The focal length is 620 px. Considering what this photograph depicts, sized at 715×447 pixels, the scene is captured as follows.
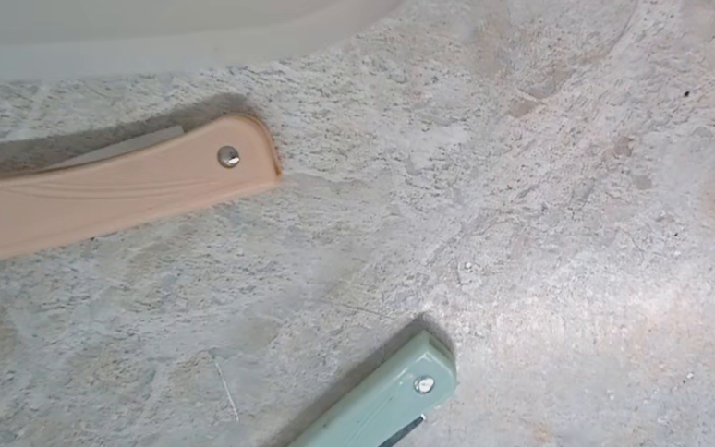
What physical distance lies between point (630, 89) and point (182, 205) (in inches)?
5.21

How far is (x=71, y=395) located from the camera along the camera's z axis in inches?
9.14

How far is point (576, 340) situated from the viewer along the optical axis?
20.6 centimetres

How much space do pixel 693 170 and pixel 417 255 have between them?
0.092 m

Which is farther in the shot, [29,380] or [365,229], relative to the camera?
[29,380]

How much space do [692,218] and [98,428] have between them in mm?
204

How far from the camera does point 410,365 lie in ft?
0.675

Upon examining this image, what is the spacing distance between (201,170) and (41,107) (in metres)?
0.046

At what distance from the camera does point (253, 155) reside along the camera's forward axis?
185 mm

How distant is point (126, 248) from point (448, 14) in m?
0.116

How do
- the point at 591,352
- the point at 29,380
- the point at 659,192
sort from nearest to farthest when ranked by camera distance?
the point at 659,192
the point at 591,352
the point at 29,380

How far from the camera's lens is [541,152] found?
0.598 feet

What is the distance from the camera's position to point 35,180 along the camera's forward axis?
0.632 ft

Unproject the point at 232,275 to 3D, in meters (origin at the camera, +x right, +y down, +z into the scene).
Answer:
(-0.035, 0.014, 0.210)

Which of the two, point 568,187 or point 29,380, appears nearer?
point 568,187

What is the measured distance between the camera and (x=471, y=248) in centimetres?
19.7

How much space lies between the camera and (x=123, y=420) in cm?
23.4

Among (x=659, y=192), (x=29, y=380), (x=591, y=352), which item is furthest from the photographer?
(x=29, y=380)

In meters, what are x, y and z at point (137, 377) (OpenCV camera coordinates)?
(-0.066, 0.044, 0.227)

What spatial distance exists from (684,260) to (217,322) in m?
0.152

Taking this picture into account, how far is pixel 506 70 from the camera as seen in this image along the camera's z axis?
6.86 inches

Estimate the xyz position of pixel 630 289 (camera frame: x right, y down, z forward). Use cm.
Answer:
(9.1, 2.2, 19.6)

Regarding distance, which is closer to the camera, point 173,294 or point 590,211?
point 590,211
